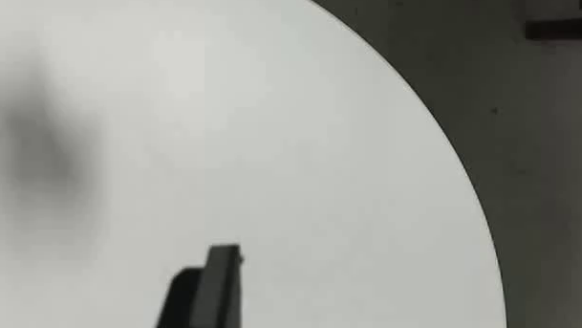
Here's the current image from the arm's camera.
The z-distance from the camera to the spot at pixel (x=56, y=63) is 2.5 ft.
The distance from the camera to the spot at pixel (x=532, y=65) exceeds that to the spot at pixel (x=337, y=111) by 2.2 ft.
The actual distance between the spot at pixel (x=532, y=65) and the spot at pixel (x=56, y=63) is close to 3.2 ft.
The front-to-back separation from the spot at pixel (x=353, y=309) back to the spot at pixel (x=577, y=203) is 2.2 ft.
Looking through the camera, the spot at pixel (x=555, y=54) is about 4.5 ft away.
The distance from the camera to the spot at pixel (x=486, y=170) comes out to 4.6 ft.
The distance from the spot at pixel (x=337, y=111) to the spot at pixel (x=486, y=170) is 2.6 ft.
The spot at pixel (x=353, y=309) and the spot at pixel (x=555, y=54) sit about 2.8 ft from each other.
